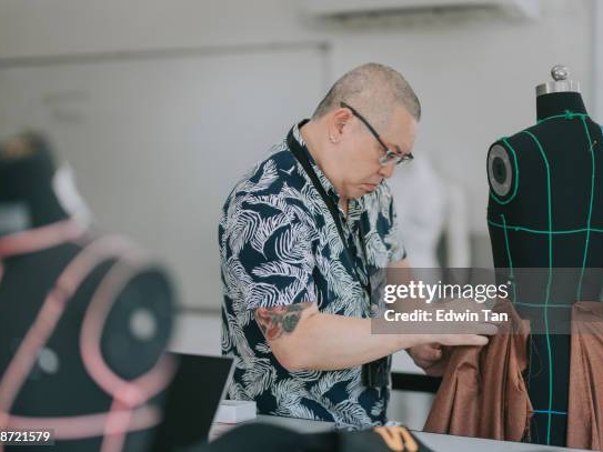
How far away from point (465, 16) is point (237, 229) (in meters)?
3.10

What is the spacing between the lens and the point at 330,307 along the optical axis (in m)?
2.04

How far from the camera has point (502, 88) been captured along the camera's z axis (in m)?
4.60

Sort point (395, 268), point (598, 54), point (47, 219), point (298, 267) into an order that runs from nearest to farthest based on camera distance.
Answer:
point (47, 219), point (298, 267), point (395, 268), point (598, 54)

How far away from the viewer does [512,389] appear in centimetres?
192

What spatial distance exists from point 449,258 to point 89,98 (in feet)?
9.26

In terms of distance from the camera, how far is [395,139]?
79.7 inches

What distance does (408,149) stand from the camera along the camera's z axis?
2.05 metres

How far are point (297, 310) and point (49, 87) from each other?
4716 millimetres

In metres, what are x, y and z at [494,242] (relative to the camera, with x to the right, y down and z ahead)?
(0.47, 0.04, 2.05)

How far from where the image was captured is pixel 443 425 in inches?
78.3

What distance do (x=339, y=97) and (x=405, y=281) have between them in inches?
22.5

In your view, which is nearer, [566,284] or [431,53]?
[566,284]

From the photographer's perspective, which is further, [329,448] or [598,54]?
[598,54]

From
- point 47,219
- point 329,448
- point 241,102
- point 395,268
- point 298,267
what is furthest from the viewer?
point 241,102

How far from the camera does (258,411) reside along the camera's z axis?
2083 mm

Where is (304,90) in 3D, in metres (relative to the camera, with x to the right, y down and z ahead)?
(0.02, -0.83, 5.16)

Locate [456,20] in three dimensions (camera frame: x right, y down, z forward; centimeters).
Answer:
(86, -114, 468)

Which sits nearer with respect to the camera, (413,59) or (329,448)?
(329,448)

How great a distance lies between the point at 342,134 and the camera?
6.73 feet

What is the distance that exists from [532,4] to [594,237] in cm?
275

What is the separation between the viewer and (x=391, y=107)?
6.61 ft

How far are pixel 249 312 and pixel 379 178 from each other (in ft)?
1.51
